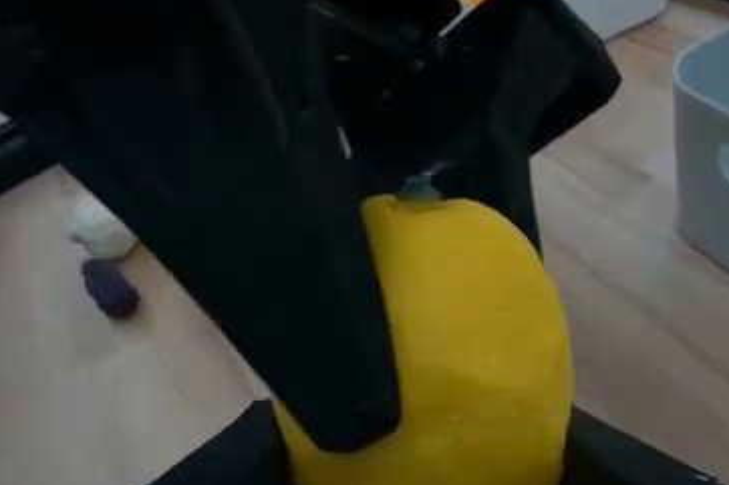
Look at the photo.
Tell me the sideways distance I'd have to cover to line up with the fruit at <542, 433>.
right: 15 mm
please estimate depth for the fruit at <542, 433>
about 90 mm
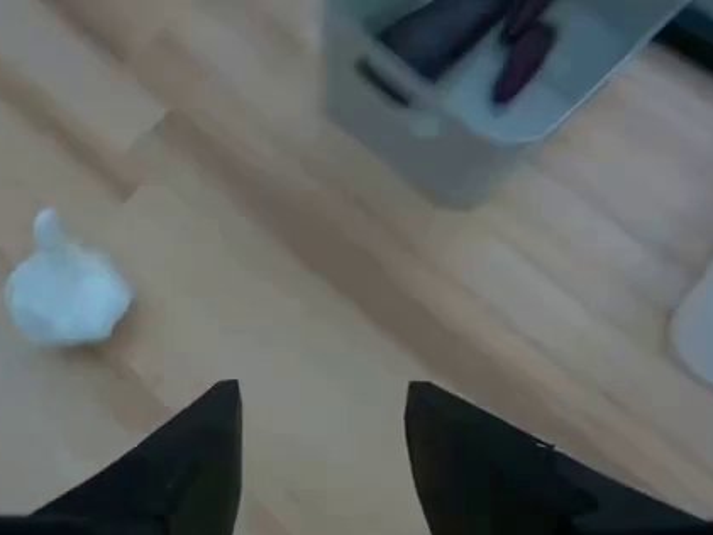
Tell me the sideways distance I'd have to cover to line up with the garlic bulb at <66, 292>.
left: 114 mm
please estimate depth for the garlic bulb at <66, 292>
about 270 mm
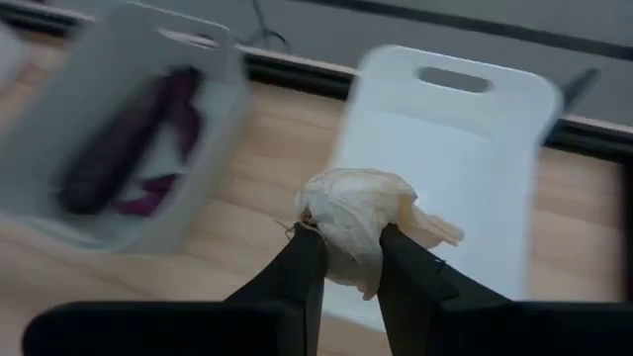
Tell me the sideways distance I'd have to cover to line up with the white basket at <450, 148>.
right: 107 mm
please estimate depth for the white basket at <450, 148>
about 291 mm
